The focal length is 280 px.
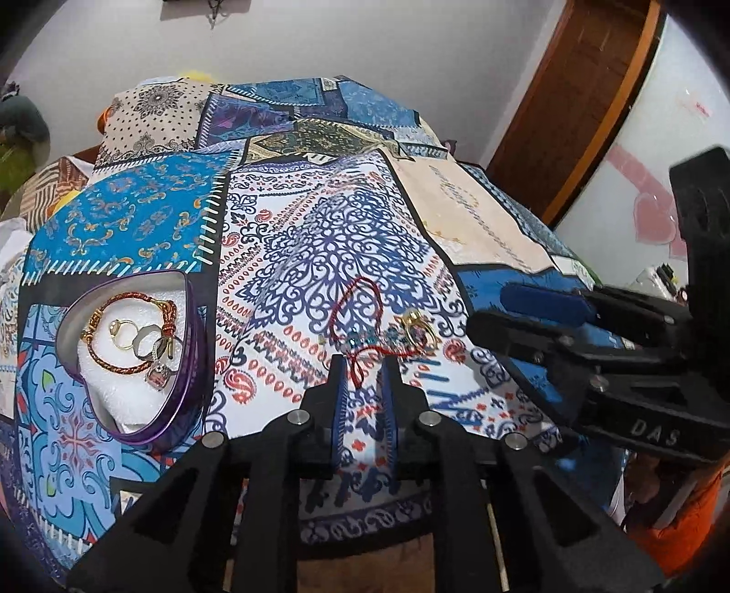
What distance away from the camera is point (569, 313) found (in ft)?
0.41

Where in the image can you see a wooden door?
(589,91)

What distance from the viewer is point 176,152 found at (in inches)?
13.69

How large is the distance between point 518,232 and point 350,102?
548mm

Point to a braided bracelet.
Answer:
(132, 319)

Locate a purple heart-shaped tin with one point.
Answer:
[194, 365]

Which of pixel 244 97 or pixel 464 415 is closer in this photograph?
pixel 464 415

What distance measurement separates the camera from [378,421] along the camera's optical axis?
0.10m

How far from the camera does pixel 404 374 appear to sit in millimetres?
125

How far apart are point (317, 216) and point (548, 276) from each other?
20.7 cm

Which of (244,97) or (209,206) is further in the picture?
(244,97)

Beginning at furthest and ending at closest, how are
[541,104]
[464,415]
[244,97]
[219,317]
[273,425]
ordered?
[541,104] → [244,97] → [219,317] → [464,415] → [273,425]

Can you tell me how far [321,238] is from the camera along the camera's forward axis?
169 millimetres

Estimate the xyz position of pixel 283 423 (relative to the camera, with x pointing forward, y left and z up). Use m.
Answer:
(0.075, 0.025, -0.039)

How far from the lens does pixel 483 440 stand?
70 mm

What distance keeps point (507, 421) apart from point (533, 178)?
195.3cm

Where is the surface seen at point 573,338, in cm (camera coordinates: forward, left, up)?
(8.3, -7.8, -1.7)

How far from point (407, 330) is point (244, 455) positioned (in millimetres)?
100

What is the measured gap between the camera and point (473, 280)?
179mm

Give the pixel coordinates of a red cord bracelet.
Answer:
[354,304]

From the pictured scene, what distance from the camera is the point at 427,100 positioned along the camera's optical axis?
4.604ft
